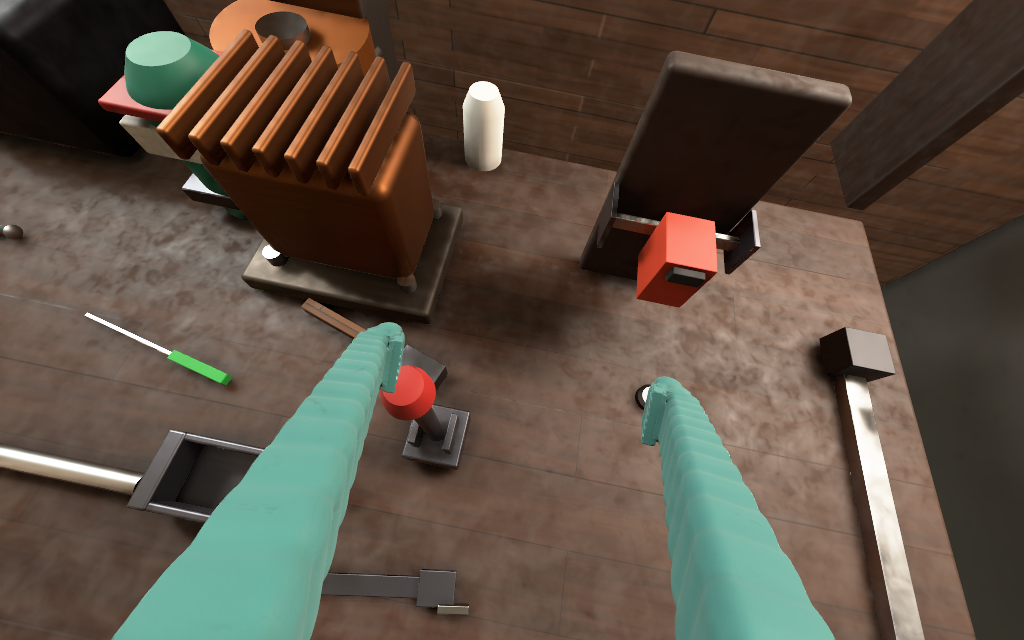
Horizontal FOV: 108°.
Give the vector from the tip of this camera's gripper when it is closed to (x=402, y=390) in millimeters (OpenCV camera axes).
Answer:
(-115, 22, 67)

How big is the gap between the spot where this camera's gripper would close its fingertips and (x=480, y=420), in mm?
471

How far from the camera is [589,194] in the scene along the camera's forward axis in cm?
101.0

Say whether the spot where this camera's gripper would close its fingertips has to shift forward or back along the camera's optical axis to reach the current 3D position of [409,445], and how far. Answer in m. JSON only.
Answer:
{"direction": "forward", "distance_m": 0.354}

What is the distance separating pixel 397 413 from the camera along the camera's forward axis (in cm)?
37.4

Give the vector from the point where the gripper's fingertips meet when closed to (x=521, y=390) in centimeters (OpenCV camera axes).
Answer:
(1.1, 9.8, 47.2)

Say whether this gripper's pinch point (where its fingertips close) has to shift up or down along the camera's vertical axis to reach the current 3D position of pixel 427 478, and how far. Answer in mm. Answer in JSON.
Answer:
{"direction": "down", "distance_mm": 244}

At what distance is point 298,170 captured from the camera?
1.670ft

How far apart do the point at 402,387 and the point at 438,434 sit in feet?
0.89

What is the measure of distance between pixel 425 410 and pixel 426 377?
3.5 centimetres

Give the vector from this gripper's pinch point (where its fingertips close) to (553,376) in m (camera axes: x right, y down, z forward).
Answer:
(0.078, 0.072, 0.490)

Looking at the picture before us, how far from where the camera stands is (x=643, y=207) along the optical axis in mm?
690

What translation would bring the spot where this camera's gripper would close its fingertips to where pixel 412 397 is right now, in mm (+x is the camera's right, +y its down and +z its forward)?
(-105, 29, 67)

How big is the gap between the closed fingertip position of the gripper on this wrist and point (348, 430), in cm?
19.0

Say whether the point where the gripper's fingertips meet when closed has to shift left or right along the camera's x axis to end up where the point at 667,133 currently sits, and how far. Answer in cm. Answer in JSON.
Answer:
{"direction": "right", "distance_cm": 22.0}

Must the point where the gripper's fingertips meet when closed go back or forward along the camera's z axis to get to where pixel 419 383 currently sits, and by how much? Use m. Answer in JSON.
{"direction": "forward", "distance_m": 0.073}

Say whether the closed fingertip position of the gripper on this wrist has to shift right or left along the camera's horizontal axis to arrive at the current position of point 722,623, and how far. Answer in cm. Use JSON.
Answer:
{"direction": "right", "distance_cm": 3.2}

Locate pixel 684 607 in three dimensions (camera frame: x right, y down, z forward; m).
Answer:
(0.044, 0.073, 0.096)

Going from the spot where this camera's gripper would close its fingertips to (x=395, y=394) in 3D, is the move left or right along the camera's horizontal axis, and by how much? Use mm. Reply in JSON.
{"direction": "left", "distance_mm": 122}
